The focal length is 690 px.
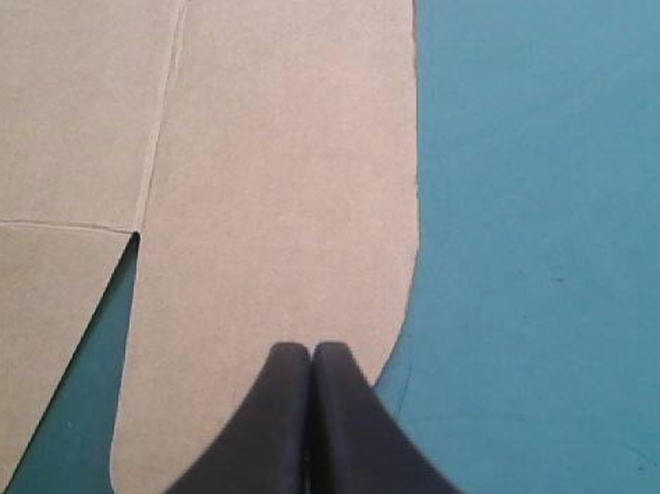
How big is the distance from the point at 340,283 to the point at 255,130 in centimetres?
6.7

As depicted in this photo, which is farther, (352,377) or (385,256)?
(385,256)

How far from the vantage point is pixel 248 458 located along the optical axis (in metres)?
0.082

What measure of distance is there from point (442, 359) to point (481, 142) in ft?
0.277

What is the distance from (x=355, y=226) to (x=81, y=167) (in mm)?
101

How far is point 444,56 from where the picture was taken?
27.4 cm

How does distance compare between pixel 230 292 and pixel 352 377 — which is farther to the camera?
pixel 230 292

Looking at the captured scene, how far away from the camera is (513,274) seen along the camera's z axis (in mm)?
242

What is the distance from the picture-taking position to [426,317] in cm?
23.5

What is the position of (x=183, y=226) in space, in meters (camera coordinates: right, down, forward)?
(-0.051, -0.007, 0.238)

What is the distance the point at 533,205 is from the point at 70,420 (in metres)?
0.173

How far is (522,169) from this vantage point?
0.257 metres

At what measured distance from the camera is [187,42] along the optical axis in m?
0.266

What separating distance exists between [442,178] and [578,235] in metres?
0.051

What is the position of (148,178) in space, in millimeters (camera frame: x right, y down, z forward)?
(-65, -25, 244)

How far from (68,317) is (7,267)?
2.8 cm

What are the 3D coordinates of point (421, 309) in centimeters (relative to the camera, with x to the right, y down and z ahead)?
(3.1, 2.1, 23.6)

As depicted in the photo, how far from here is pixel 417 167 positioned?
0.254 metres

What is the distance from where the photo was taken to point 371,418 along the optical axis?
9.4cm

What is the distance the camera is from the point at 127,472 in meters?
0.209

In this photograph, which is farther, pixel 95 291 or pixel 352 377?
pixel 95 291
